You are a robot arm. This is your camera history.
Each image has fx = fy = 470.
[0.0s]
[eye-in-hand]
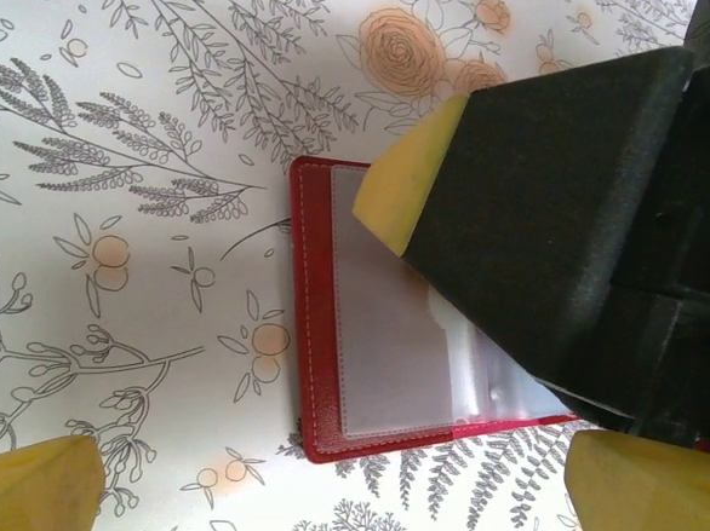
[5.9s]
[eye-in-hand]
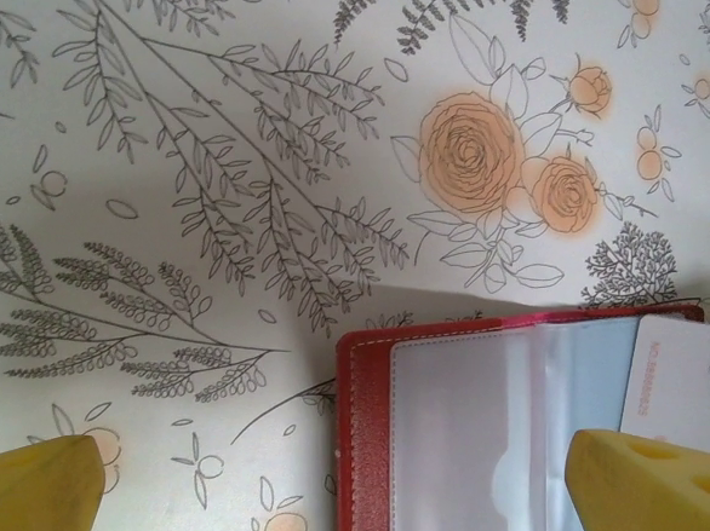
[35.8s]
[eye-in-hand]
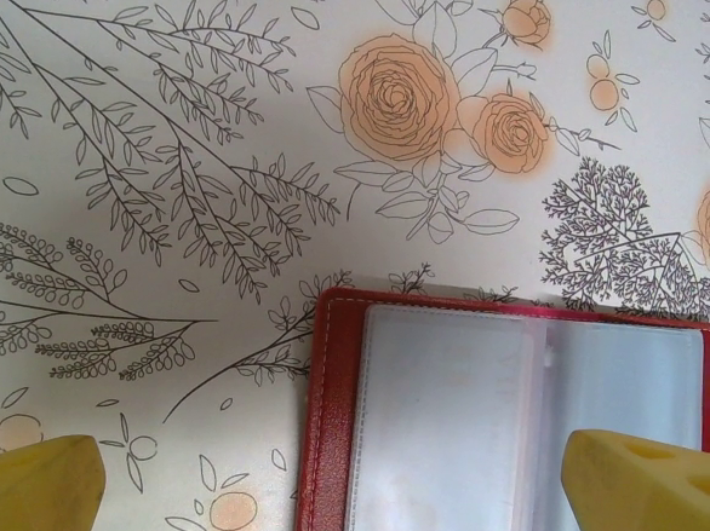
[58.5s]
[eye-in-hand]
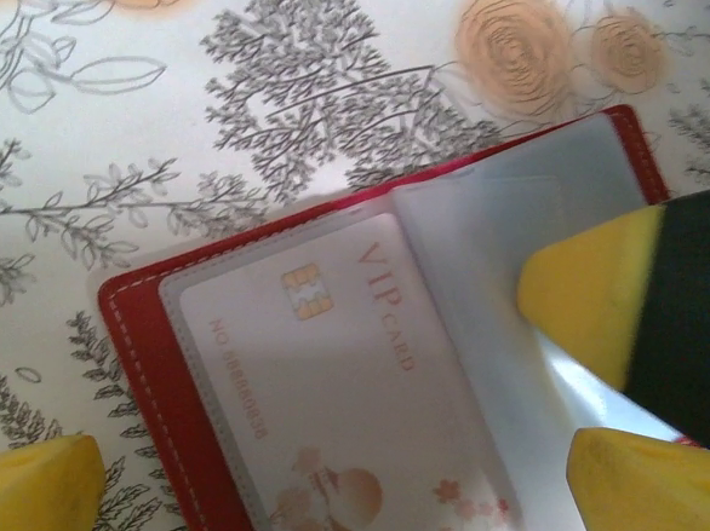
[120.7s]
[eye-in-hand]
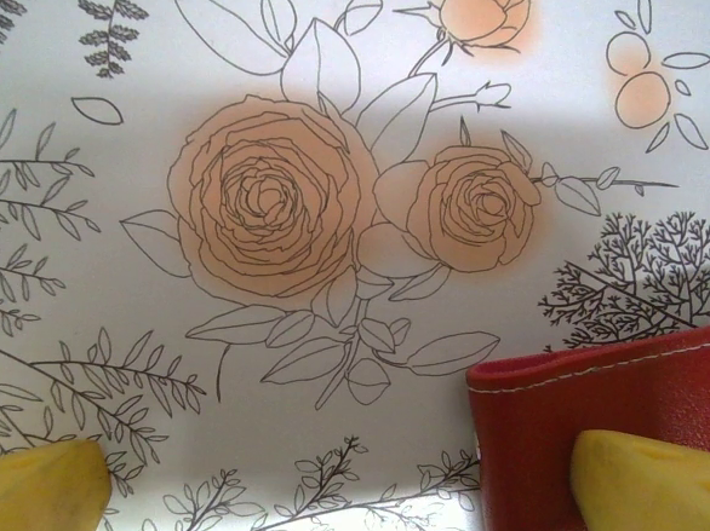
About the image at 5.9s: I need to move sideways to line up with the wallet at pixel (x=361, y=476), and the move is 0.8cm right.
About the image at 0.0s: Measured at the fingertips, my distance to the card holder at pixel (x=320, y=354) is 6.7cm.
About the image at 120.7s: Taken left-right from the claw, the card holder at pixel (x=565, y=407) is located 4.5cm right.
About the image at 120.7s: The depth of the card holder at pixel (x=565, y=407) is 9.2cm.
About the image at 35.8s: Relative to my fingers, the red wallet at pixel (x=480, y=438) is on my right.
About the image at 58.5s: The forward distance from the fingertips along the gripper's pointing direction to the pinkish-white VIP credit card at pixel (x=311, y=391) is 1.4cm.
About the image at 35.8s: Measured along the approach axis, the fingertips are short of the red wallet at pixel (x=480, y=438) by 3.9cm.
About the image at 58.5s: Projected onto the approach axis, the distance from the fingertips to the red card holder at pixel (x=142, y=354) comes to 1.3cm.
